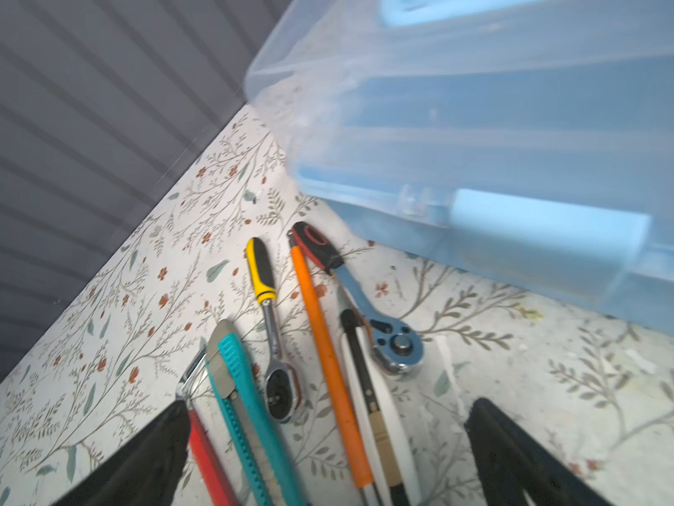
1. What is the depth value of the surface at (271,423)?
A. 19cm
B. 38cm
A
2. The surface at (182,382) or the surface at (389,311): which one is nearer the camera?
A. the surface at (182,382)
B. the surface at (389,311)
B
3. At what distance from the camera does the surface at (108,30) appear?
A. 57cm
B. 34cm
B
